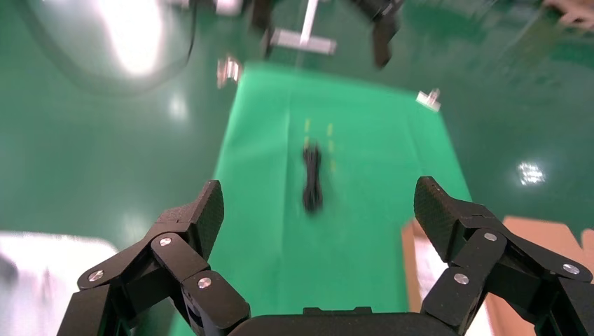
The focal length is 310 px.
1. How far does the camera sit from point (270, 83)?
0.836 m
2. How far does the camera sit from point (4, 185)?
0.530 m
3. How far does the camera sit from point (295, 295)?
0.510 m
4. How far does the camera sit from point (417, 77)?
1.003 m
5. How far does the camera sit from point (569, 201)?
0.778 m
